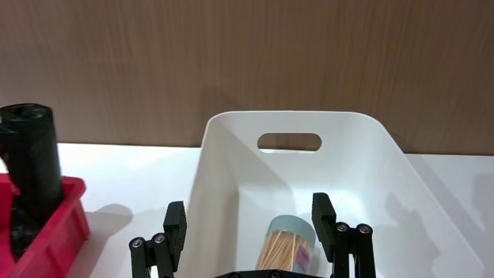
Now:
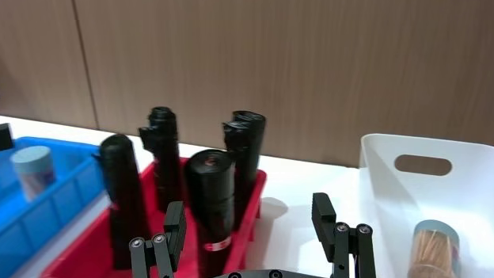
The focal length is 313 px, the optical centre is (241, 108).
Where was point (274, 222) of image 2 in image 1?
[107, 242]
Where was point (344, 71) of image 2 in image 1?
[196, 32]
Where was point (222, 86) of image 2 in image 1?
[47, 63]
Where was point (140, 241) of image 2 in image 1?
on the gripper
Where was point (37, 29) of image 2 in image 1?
out of view
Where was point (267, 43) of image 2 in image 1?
[90, 0]
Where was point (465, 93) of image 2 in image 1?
[336, 50]
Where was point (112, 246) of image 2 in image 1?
out of view
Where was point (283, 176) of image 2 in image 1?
[140, 169]
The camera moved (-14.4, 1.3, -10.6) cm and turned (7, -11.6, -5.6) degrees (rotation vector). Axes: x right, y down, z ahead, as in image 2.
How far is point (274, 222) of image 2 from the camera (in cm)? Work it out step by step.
Same point in image 1: (107, 242)
Lens distortion: small
With the camera's turn undone = (107, 242) rotated by (-7, 11.6, 5.6) degrees = (158, 268)
Disparity in x = 158 - 274 = -116 px
Pixels from centre = 158 - 241 = -83 px
Depth = (focal length * move right - pixels from centre * move ahead) / disparity = (313 * (-14.4) - (-83) * (-10.6)) / (-116) = (-4507.2 - 879.8) / (-116) = -5387 / (-116) = 46.4 cm
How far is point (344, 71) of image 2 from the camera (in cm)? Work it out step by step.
Same point in image 1: (196, 32)
Lens distortion: small
With the camera's turn undone = (196, 32) rotated by (-7, 11.6, 5.6) degrees = (266, 71)
Disparity in x = 266 - 344 = -78 px
Pixels from centre = 266 - 241 = 25 px
Depth = (focal length * move right - pixels from centre * move ahead) / disparity = (313 * (-14.4) - 25 * (-10.6)) / (-78) = (-4507.2 - (-265)) / (-78) = -4242.2 / (-78) = 54.4 cm
